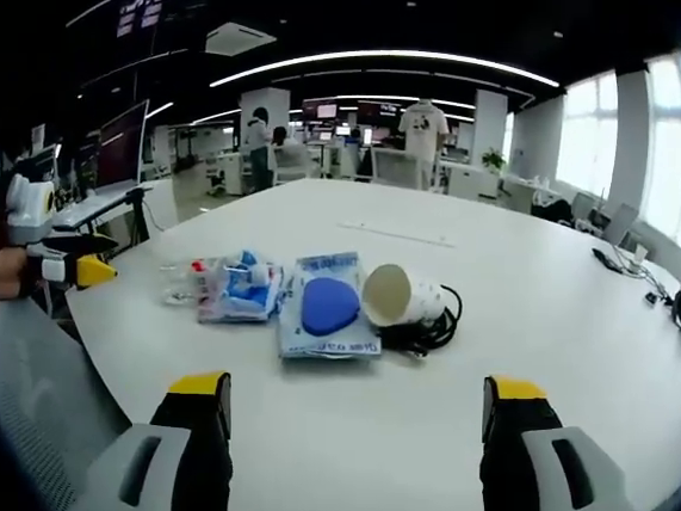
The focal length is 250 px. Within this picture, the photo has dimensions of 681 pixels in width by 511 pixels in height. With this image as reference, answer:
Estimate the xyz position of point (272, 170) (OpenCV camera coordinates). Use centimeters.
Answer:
(-86.8, -108.5, 299.1)

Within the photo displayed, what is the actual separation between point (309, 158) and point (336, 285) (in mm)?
2887

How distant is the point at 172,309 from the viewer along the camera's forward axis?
30.6 cm

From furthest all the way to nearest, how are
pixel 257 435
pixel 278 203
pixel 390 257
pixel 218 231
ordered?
pixel 278 203
pixel 218 231
pixel 390 257
pixel 257 435

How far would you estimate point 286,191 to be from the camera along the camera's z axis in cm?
97.3

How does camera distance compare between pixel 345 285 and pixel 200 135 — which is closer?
pixel 345 285

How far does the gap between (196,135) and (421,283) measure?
22.187 feet

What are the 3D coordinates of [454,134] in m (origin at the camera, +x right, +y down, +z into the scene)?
(2.649, -2.900, 5.005)

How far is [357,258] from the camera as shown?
1.330ft

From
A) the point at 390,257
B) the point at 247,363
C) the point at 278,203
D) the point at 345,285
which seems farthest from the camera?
the point at 278,203

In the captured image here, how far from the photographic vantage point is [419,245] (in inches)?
20.71

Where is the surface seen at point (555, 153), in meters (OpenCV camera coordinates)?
(3.764, -1.896, 2.967)

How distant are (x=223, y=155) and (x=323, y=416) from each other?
4795mm

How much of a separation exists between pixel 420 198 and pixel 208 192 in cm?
476.5

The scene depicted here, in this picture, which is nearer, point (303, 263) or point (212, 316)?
point (212, 316)

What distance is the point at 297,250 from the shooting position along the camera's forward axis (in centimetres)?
48.9

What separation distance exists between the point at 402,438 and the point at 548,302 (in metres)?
0.366

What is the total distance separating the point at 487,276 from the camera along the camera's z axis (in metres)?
0.414

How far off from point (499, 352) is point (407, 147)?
8.734 feet

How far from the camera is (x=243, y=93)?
5.137 m

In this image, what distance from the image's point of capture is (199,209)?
11.381 ft

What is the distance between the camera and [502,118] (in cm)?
415.8

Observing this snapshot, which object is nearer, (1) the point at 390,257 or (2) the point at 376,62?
(1) the point at 390,257
